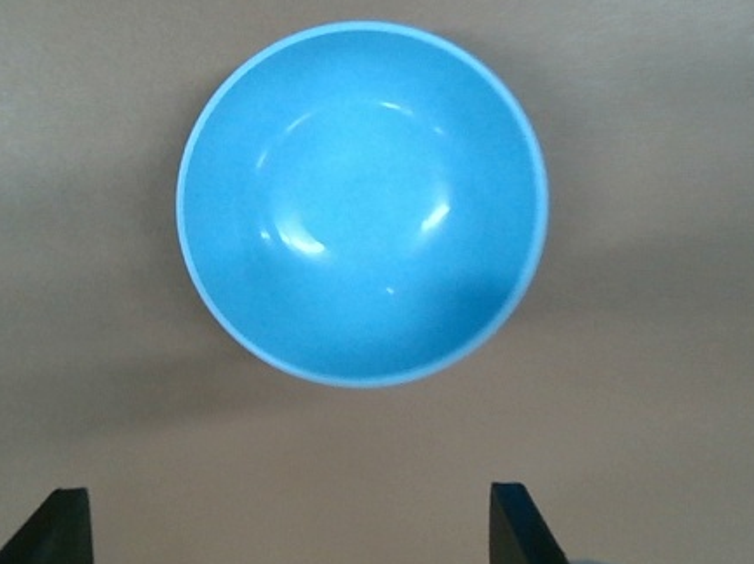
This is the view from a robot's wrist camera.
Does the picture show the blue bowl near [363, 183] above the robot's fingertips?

yes

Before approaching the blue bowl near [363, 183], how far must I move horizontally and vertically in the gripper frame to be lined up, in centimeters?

2.1 right, then 7.7 up

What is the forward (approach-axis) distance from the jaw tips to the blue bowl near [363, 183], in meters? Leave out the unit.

0.129

